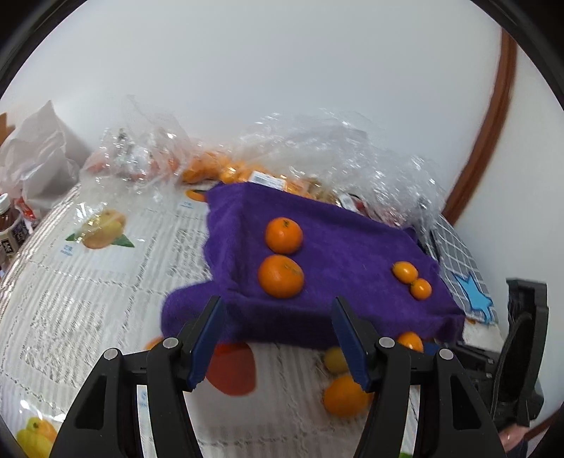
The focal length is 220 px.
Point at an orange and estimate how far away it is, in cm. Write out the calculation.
Position in the image: (281, 277)
Opposite edges: (260, 265), (301, 289)
Apparent span = sqrt((301 - 260)^2 + (289 - 265)^2) = 48 px
Actual span: about 4.3 cm
Distance = focal length * actual span / apparent span = 220 * 4.3 / 48 = 19.7 cm
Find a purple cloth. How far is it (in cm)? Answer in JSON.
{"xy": [347, 255], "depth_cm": 29.8}
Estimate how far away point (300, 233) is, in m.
0.243
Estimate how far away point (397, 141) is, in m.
0.437
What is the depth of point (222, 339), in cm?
14.6
